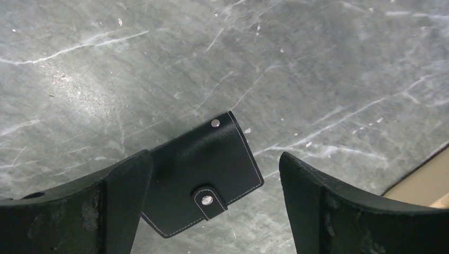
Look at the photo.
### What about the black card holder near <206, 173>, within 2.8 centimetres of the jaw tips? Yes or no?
No

